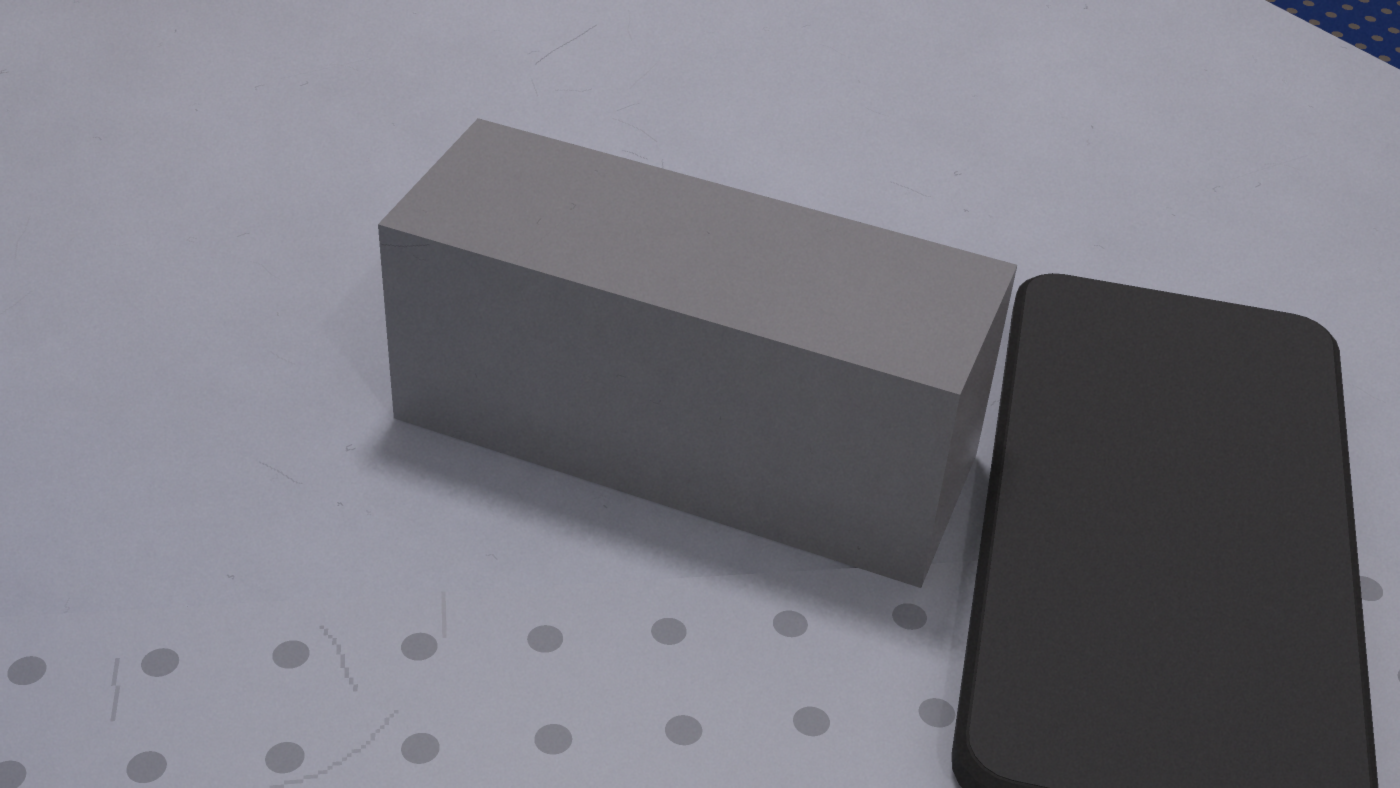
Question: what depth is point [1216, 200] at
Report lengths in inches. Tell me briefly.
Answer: From where the picture was taken, point [1216, 200] is about 17.2 inches away.

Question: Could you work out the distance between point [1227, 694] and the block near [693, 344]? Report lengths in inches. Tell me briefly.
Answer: The 3D distance between point [1227, 694] and the block near [693, 344] comes to 4.4 inches.

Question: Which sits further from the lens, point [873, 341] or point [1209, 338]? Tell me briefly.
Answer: In this photo, of point [1209, 338] and point [873, 341], the more distant one is point [1209, 338].

